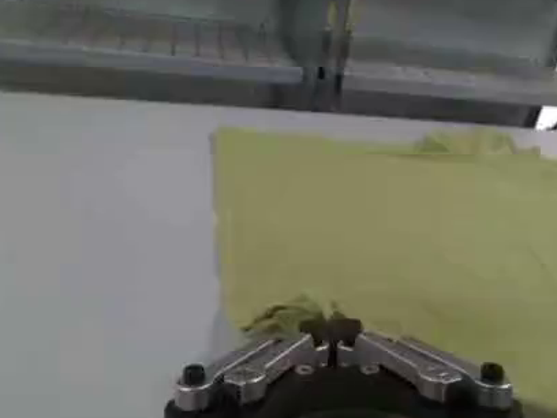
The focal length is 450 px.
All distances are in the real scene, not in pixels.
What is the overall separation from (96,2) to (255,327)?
1259 mm

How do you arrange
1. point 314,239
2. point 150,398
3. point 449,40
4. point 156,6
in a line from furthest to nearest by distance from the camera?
point 449,40 > point 156,6 > point 314,239 > point 150,398

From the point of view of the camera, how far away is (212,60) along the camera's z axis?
1031 mm

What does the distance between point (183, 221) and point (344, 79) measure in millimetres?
814

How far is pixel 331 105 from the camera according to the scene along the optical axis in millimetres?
1005

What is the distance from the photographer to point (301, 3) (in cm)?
111.5

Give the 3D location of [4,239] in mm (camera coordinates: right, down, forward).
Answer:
(-202, 23, 341)

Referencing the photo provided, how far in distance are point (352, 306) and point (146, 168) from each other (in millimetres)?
254

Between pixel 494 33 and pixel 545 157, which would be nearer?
pixel 545 157

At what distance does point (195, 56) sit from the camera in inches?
40.93

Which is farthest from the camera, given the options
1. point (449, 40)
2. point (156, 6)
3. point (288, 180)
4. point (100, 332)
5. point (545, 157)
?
point (449, 40)

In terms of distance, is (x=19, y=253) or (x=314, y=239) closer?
(x=19, y=253)

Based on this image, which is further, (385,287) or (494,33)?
(494,33)

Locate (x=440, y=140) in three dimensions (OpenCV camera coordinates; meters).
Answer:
(0.221, -0.094, 0.604)

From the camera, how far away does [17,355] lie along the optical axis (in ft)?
0.853

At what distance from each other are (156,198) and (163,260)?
0.087 metres

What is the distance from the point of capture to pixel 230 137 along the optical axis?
53.2cm

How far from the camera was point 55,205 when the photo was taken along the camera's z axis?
38.5 cm

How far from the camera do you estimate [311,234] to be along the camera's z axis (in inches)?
15.42

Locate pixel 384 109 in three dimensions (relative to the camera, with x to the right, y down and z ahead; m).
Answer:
(0.357, -0.332, 1.504)

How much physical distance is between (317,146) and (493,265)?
0.244m

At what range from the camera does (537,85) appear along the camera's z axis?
127.9 centimetres

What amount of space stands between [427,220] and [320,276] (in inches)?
6.02
